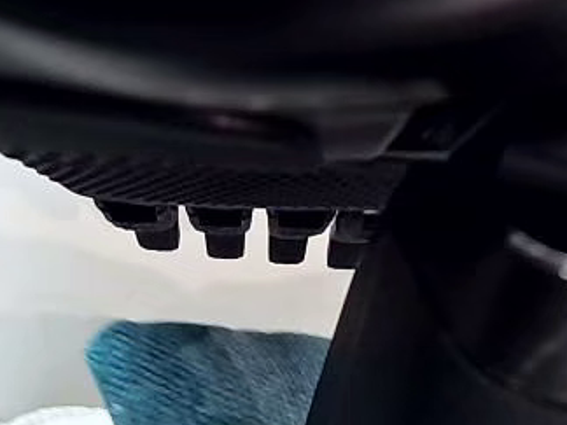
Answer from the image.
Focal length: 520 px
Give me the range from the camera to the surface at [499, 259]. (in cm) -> 5
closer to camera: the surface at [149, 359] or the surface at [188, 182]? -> surface at [188, 182]
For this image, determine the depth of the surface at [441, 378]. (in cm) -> 5
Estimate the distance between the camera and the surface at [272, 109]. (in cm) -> 5
